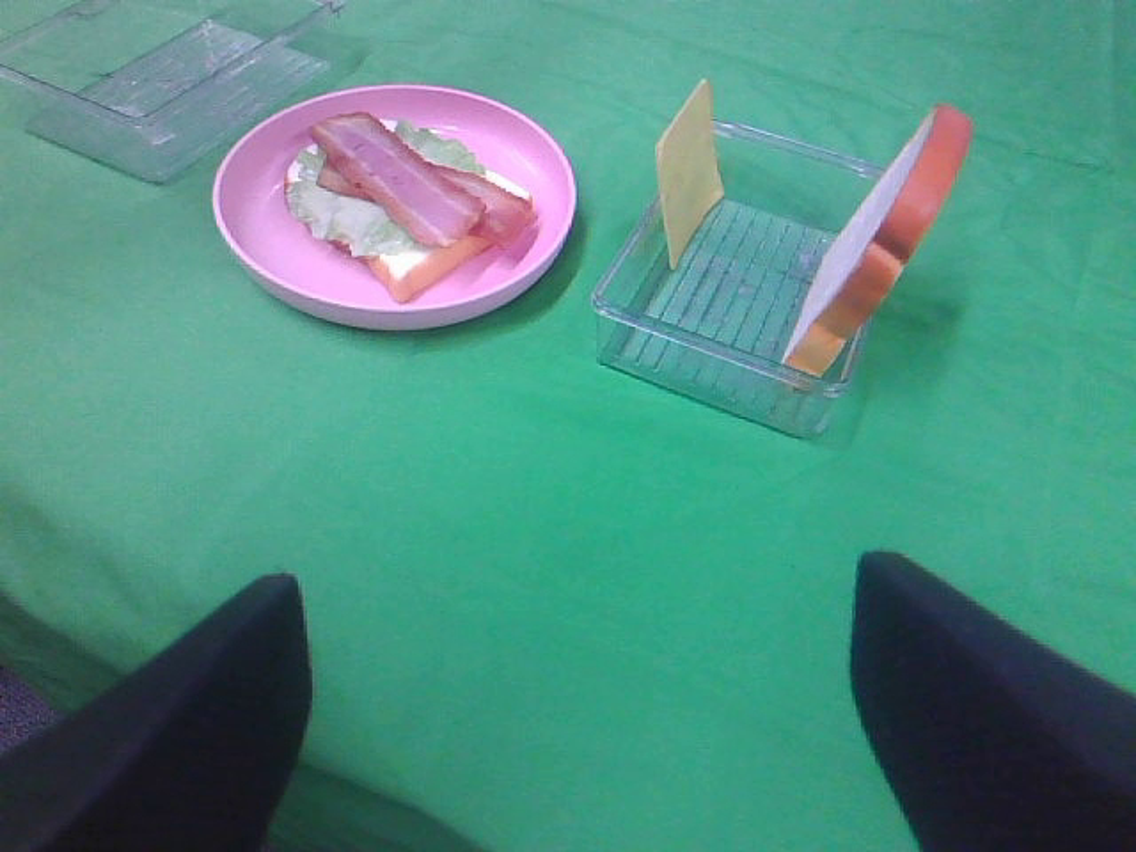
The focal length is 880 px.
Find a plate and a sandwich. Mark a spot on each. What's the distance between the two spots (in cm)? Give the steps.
Plate: at (297, 267), depth ≈ 49.7 cm
Sandwich: at (396, 194), depth ≈ 49.6 cm
Offset in the image plane ≈ 6.9 cm
Depth offset = 49.7 − 49.6 = 0.1 cm
Total distance = √(offset in the image plane² + depth offset²) = √(6.9² + 0.1²) = 6.9 cm
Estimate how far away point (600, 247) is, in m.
0.536
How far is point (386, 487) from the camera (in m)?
0.413
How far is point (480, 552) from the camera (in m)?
0.394
